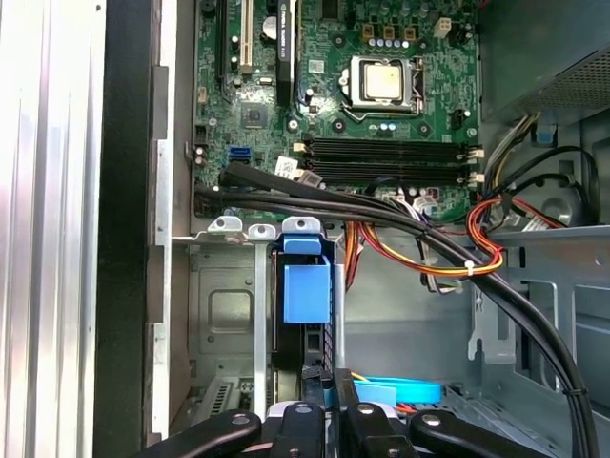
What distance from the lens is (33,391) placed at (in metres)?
0.304

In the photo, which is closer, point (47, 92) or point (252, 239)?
point (252, 239)

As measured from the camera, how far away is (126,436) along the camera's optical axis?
144 mm

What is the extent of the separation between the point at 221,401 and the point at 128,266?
0.157 meters

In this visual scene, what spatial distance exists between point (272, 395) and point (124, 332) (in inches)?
2.77

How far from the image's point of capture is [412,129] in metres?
0.324

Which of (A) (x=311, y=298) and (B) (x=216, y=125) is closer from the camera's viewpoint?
(A) (x=311, y=298)

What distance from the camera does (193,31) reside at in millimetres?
309

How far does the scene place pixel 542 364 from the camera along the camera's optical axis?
12.44 inches

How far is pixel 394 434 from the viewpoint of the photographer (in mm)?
94

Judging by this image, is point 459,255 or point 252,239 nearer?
point 252,239

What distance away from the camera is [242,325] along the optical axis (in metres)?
0.316

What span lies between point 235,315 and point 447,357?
190mm

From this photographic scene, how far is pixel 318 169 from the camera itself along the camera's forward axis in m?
0.308

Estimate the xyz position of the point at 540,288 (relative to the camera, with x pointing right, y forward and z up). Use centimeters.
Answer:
(16.2, 25.6, -3.8)

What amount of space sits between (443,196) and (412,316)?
10.9cm

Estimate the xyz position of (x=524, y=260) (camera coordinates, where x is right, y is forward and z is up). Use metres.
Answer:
(0.159, 0.271, -0.020)

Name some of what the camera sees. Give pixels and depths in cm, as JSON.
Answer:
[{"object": "disk", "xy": [307, 290], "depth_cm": 16.7}]
